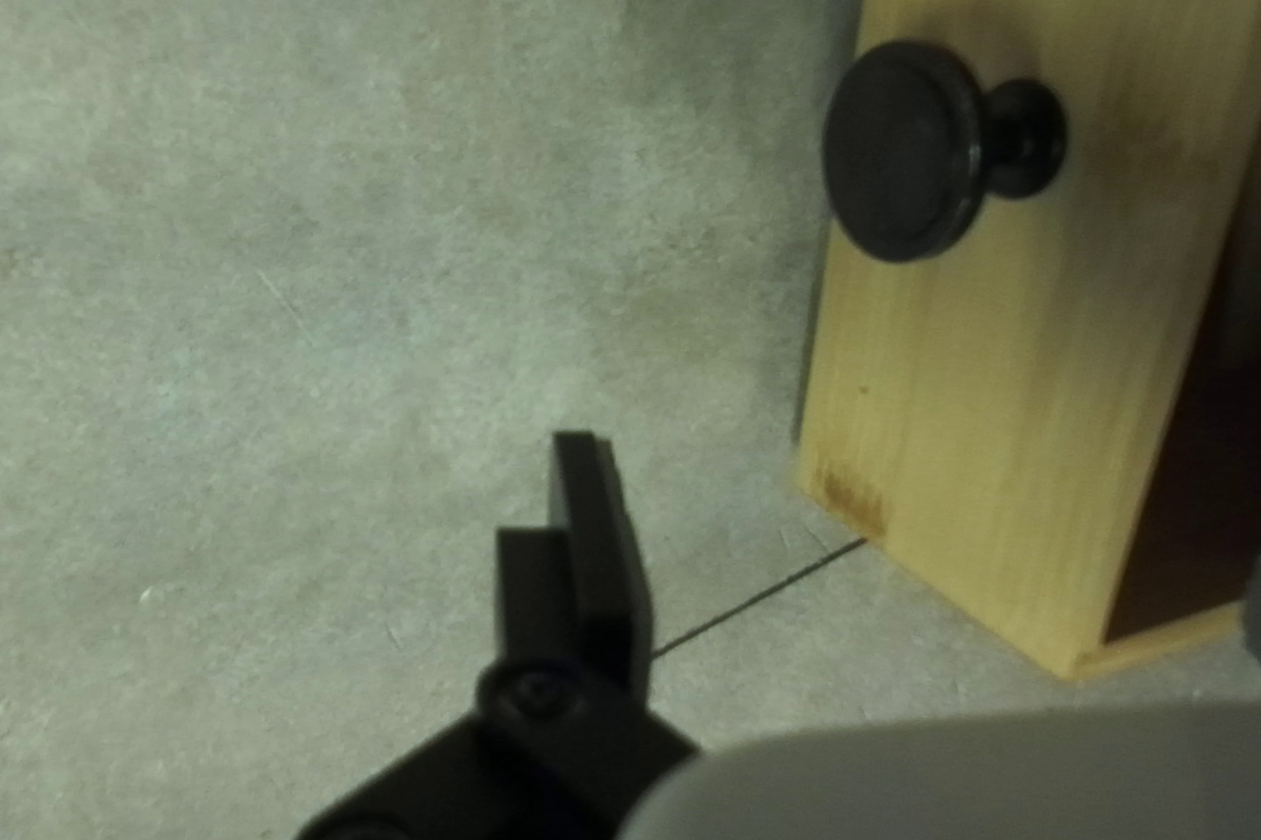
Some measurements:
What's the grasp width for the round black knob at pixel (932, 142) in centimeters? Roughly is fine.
3 centimetres
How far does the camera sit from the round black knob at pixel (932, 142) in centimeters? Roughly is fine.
16 centimetres
